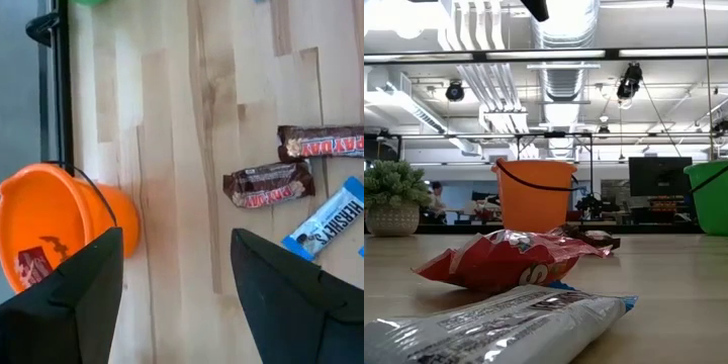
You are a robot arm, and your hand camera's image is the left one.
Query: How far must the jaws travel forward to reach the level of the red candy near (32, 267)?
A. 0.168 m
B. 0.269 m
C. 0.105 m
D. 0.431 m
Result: B
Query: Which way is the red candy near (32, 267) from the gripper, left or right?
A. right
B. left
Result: B
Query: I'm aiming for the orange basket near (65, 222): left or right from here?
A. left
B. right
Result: A
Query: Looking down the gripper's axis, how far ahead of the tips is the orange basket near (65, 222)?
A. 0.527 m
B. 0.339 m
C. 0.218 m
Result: B
